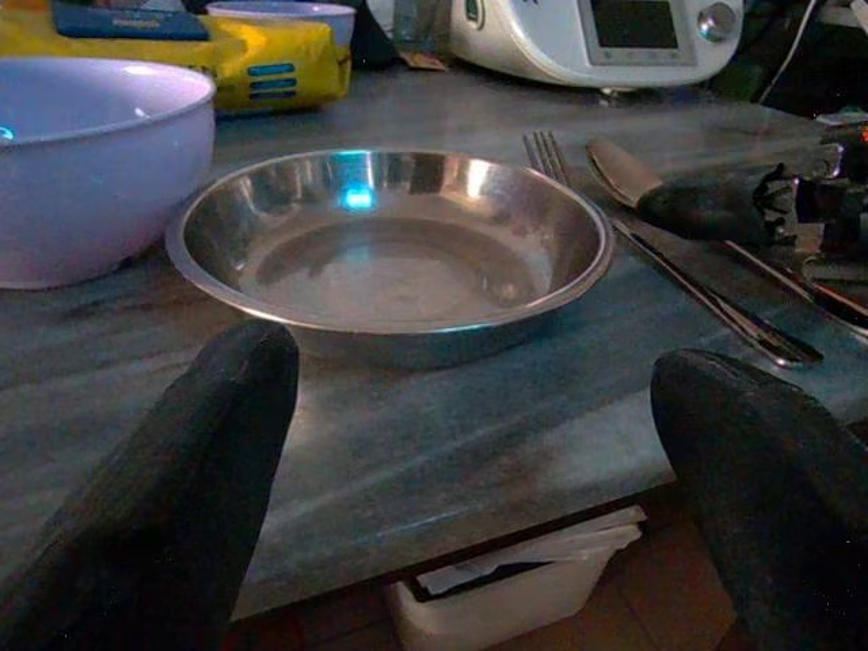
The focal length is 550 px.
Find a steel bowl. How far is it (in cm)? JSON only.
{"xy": [395, 252], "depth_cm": 23.5}
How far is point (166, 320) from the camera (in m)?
0.188
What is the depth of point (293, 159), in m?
0.237
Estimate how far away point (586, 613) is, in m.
0.813
